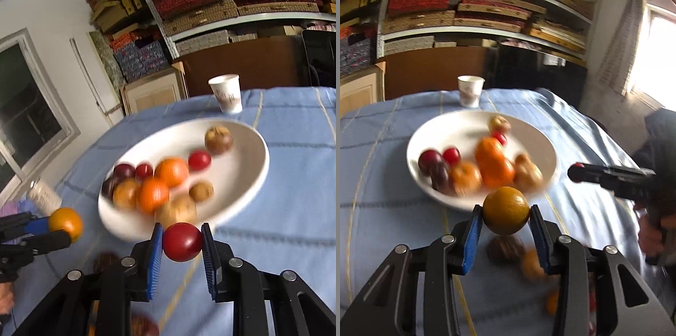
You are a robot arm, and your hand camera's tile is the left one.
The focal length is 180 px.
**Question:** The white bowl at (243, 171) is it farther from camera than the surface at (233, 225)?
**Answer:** Yep

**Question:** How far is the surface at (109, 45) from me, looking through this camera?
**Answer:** 139.7 cm

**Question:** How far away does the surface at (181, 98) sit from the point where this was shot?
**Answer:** 128.0 cm

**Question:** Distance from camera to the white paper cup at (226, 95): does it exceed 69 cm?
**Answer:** Nope

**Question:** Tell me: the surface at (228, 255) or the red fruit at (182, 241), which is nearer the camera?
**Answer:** The surface at (228, 255)

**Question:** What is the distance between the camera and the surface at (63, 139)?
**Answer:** 132.2 cm

